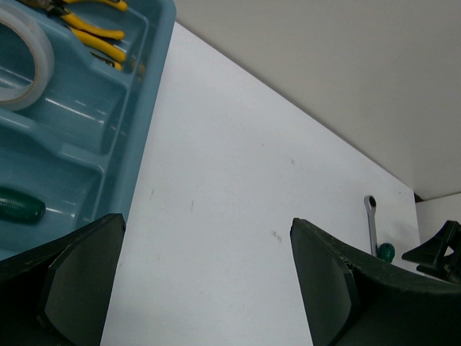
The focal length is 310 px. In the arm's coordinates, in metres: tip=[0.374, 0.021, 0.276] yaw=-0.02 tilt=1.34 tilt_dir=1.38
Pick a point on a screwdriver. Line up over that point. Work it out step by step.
Screwdriver: pixel (6, 204)
Going straight down, the gripper lands at: (76, 276)
Error right in the picture: about -0.083 m
Error up in the picture: about 0.058 m
Picture right, in the arm's axes = (cos(yaw), sin(yaw)) = (cos(-0.02), sin(-0.02)) = (1.000, -0.020)
Picture up, in the arm's axes = (-sin(yaw), cos(yaw)) = (0.020, 1.000)
Move = error right * picture right + error up * picture up = -0.083 * (1.000, -0.020) + 0.058 * (0.020, 1.000) = (-0.082, 0.060) m
Target = tip + move = (0.374, 0.021) + (-0.082, 0.060) = (0.292, 0.081) m
Distance to move = sqrt((-0.082)^2 + 0.060^2) = 0.102 m
Already lined up (within 0.02 m)? 0.102 >= 0.02, so no
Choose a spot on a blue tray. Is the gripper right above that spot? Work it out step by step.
Blue tray: pixel (70, 149)
Going straight down, the gripper lands at: (76, 276)
Error right in the picture: about -0.040 m
Error up in the picture: about 0.121 m
Picture right, in the arm's axes = (cos(yaw), sin(yaw)) = (cos(-0.02), sin(-0.02)) = (1.000, -0.020)
Picture up, in the arm's axes = (-sin(yaw), cos(yaw)) = (0.020, 1.000)
Move = error right * picture right + error up * picture up = -0.040 * (1.000, -0.020) + 0.121 * (0.020, 1.000) = (-0.038, 0.122) m
Target = tip + move = (0.374, 0.021) + (-0.038, 0.122) = (0.336, 0.143) m
Distance to move = sqrt((-0.038)^2 + 0.122^2) = 0.128 m
Lined up (within 0.02 m)? 0.128 >= 0.02, so no
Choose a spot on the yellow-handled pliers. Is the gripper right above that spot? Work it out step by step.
Yellow-handled pliers: pixel (89, 34)
Going straight down, the gripper lands at: (76, 276)
Error right in the picture: about -0.047 m, ignoring height (the point only appears right of the landing spot because of the viewpoint)
Error up in the picture: about 0.309 m
Picture right, in the arm's axes = (cos(yaw), sin(yaw)) = (cos(-0.02), sin(-0.02)) = (1.000, -0.020)
Picture up, in the arm's axes = (-sin(yaw), cos(yaw)) = (0.020, 1.000)
Move = error right * picture right + error up * picture up = -0.047 * (1.000, -0.020) + 0.309 * (0.020, 1.000) = (-0.041, 0.310) m
Target = tip + move = (0.374, 0.021) + (-0.041, 0.310) = (0.333, 0.331) m
Distance to move = sqrt((-0.041)^2 + 0.310^2) = 0.313 m
Lined up (within 0.02 m)? 0.313 >= 0.02, so no
